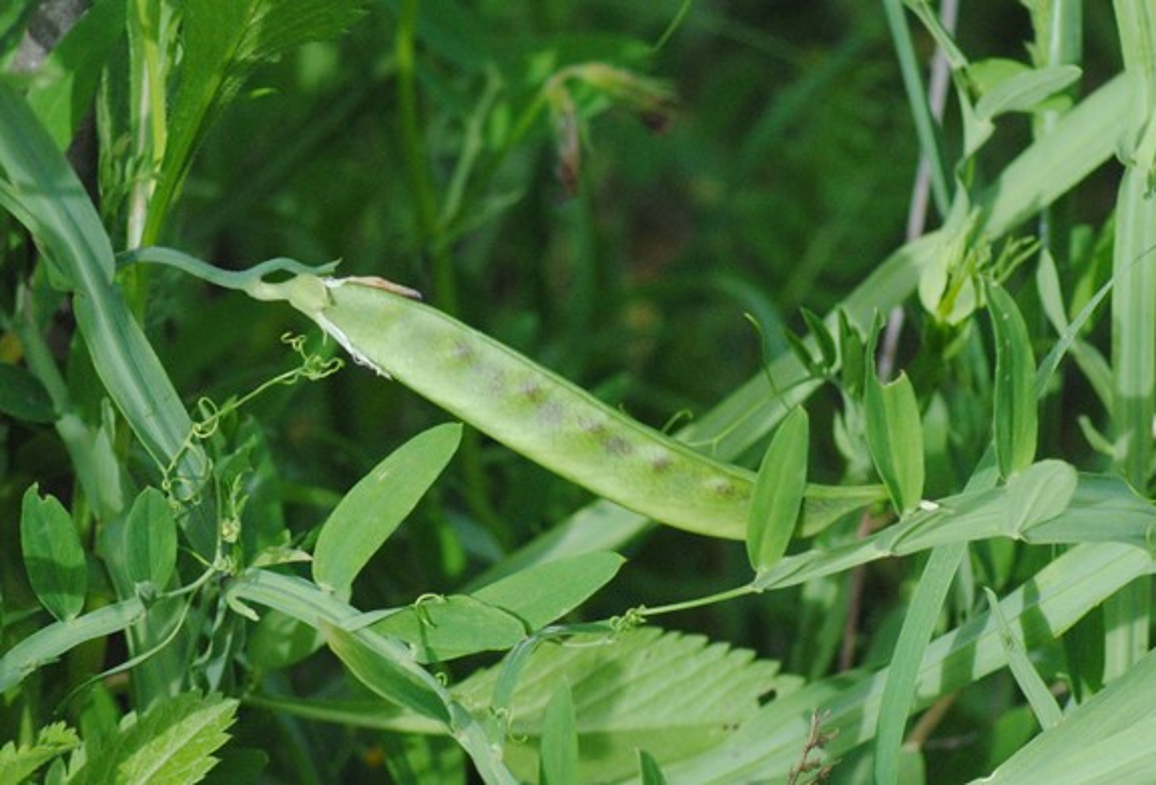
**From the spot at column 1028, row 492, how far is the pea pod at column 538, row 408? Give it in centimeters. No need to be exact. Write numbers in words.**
Six centimetres.

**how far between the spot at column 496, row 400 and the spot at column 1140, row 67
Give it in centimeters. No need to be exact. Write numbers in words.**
Nine centimetres.

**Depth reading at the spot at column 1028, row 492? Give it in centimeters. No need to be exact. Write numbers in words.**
Twenty-seven centimetres.

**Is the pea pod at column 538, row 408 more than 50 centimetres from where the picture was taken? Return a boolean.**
False

